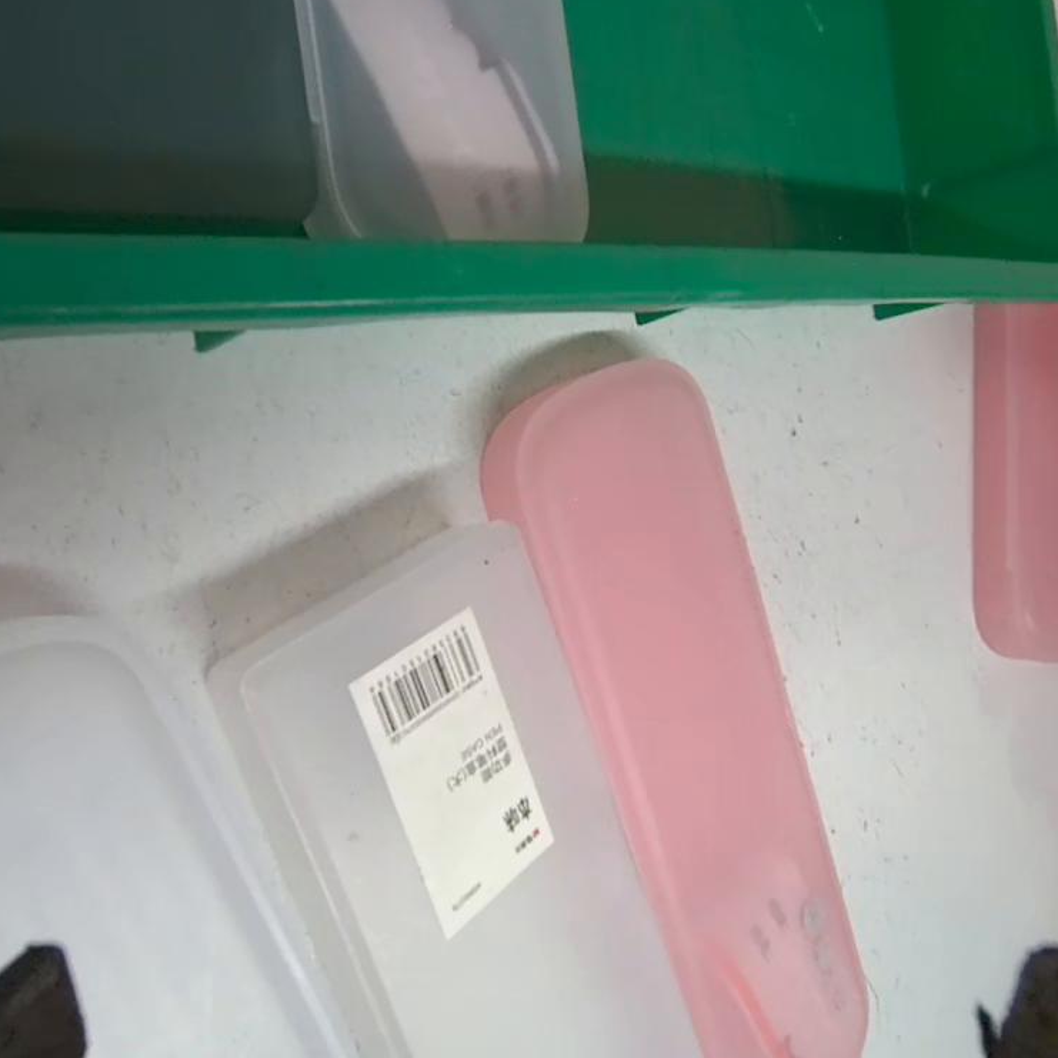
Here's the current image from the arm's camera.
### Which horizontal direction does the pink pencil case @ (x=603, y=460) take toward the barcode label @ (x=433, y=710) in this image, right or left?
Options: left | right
left

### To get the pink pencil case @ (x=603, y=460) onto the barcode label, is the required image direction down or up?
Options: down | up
down

